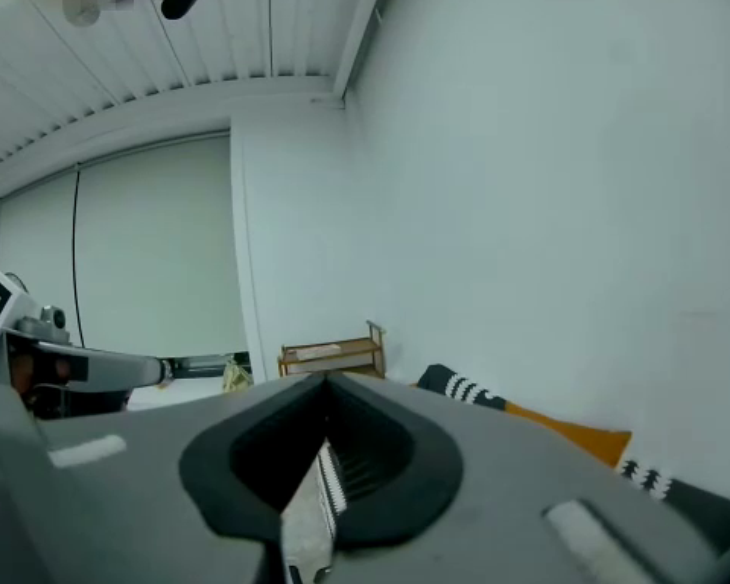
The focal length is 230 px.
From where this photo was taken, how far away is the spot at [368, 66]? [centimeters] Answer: It's roughly 125.7 cm from the lens.
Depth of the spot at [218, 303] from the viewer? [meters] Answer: Around 1.620 m.
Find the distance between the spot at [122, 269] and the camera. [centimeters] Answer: The depth is 131.8 cm.
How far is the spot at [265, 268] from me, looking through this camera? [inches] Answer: It's about 62.3 in away.
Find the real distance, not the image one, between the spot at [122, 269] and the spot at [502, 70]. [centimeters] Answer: Straight line: 273.7 cm.
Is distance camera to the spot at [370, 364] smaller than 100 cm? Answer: no
